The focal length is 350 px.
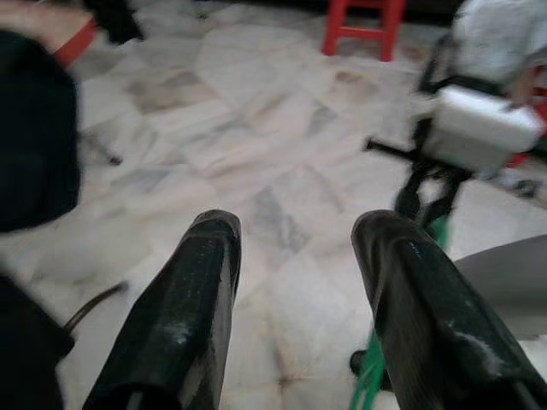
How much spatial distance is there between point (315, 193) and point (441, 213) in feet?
2.91

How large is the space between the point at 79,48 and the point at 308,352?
2.581 ft

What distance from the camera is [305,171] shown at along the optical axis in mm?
1186

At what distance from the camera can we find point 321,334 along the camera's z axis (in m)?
0.88

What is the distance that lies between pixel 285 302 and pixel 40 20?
779 mm

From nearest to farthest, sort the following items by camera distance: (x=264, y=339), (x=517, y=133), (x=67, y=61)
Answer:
(x=517, y=133), (x=67, y=61), (x=264, y=339)

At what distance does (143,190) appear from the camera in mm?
1140

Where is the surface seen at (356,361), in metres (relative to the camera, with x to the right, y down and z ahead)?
(0.194, 0.384, 0.836)

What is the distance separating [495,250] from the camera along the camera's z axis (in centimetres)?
31.8

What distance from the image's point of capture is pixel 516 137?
0.16 meters

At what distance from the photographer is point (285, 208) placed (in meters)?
1.10

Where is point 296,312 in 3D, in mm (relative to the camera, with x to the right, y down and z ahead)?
(51, 287, 913)

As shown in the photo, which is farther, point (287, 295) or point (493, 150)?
point (287, 295)

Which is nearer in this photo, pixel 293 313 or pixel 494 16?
pixel 494 16

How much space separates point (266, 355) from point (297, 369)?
83 millimetres

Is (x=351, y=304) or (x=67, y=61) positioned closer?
(x=67, y=61)

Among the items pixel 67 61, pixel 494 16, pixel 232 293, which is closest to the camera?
pixel 232 293

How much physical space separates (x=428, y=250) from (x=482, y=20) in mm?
200

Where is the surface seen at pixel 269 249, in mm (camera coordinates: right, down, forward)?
(-20, 136, 1014)

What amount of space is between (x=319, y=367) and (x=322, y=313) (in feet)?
0.44

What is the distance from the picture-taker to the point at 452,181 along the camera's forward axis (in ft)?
0.75

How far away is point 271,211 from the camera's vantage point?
1.09 m

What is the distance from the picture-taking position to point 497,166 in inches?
6.92
